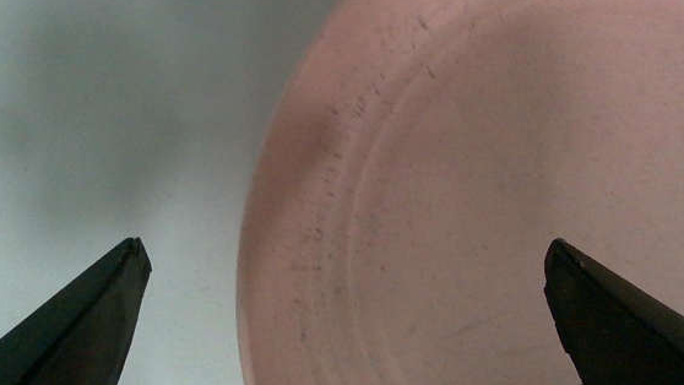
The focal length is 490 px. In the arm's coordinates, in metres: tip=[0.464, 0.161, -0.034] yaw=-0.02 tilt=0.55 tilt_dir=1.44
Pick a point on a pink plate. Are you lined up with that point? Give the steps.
Pink plate: pixel (481, 108)
Spot straight below the gripper: (313, 218)
Error right in the image: about 0.052 m
Error up in the image: about 0.032 m
Image right, in the arm's axes = (cos(yaw), sin(yaw)) = (cos(-0.02), sin(-0.02)) = (1.000, -0.020)
Image up, in the arm's axes = (-sin(yaw), cos(yaw)) = (0.020, 1.000)
Move = error right * image right + error up * image up = 0.052 * (1.000, -0.020) + 0.032 * (0.020, 1.000) = (0.053, 0.031) m
Target = tip + move = (0.464, 0.161) + (0.053, 0.031) = (0.517, 0.192) m
Distance to move = sqrt(0.053^2 + 0.031^2) = 0.061 m
Lined up (within 0.02 m)? 0.061 >= 0.02, so no
